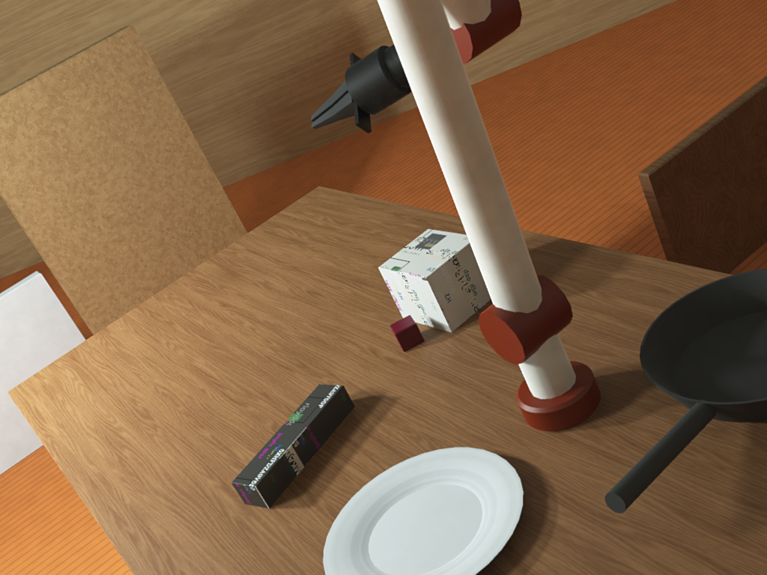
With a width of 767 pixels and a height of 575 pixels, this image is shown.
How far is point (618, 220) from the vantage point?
9.362 feet

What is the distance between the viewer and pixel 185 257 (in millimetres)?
3144

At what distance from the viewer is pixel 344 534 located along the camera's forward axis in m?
1.108

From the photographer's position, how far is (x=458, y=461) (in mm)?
1133

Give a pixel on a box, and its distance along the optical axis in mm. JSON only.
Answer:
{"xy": [437, 280], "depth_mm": 1382}

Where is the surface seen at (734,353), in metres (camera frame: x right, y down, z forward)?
(0.392, 0.074, 1.103)

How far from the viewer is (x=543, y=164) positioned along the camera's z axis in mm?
3422

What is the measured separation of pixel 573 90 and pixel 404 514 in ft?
10.125

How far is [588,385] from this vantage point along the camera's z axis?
1.116 m

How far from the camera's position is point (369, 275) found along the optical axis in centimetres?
169.3

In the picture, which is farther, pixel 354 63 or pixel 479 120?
pixel 354 63

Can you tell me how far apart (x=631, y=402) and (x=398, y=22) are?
1.647 ft

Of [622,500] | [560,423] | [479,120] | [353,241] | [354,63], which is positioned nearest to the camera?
[622,500]

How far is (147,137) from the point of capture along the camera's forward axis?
3.010m

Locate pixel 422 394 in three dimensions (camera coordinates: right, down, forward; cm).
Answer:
(5.1, 14.2, 130.6)

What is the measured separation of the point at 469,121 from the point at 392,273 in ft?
1.676

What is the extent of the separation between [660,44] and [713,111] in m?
0.843

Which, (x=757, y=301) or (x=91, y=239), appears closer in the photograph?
(x=757, y=301)
